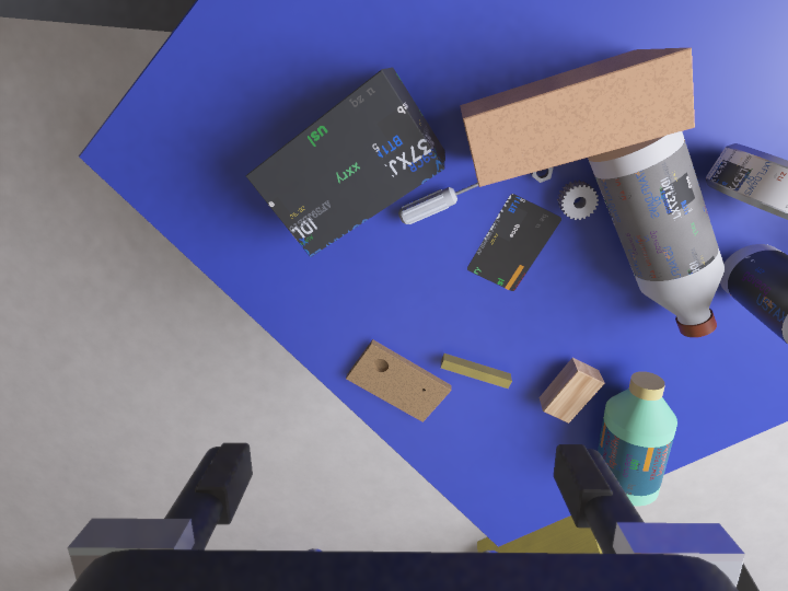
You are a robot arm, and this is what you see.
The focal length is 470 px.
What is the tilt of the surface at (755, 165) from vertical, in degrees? 34°
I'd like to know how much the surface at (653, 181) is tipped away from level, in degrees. 5°
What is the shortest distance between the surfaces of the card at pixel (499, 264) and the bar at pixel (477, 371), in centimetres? 9.4 cm
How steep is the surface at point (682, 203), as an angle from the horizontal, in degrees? 20°
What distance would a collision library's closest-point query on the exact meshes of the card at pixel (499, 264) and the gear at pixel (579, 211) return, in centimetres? 0.6 cm
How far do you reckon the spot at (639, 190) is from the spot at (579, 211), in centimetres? 6.1 cm
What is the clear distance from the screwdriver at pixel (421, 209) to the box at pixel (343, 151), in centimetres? 1.9 cm
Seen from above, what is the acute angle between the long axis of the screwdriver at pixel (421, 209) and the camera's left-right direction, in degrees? 26°
